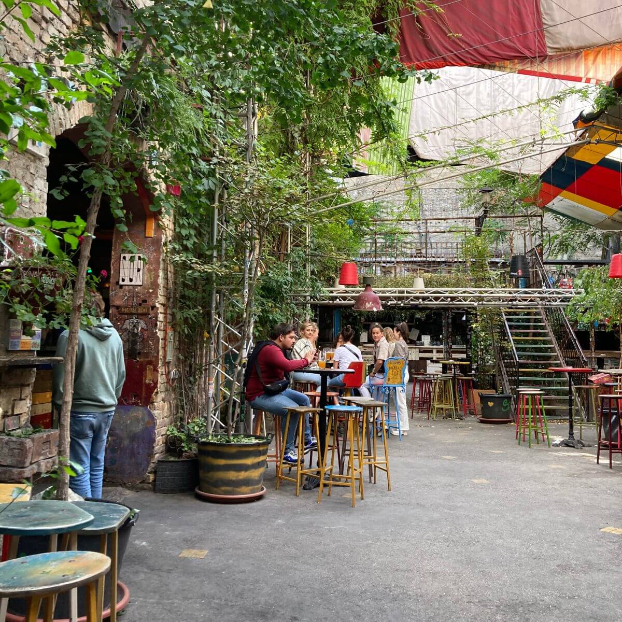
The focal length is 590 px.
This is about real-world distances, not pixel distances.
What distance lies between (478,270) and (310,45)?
10.9 meters

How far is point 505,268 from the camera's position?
1986 centimetres

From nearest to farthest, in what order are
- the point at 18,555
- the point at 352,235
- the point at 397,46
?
the point at 18,555
the point at 397,46
the point at 352,235

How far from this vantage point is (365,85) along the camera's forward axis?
309 inches

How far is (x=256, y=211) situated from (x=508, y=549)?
3748 millimetres

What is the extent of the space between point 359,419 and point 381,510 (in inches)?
53.2

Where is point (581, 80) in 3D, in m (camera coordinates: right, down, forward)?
(6.07, -5.18, 13.15)

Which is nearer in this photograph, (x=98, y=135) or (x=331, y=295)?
(x=98, y=135)

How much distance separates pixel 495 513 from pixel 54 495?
3477 millimetres

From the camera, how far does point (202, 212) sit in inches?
172

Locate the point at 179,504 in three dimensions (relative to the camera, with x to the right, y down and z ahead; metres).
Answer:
(-1.14, 1.68, 5.08)

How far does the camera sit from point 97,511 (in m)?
2.72

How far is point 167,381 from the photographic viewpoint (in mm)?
6051

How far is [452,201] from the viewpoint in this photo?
25.9 meters

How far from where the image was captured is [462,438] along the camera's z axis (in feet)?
30.3

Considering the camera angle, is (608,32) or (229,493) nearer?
(229,493)

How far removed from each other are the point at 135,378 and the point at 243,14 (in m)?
3.60

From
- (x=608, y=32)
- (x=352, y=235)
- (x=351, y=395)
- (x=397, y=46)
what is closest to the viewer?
(x=397, y=46)

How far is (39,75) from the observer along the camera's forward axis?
2217mm

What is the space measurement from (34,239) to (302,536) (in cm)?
307

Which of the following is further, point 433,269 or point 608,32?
point 433,269

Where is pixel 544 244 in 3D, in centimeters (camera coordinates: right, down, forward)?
(647, -184, 1620)

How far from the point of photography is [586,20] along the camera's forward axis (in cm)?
1048
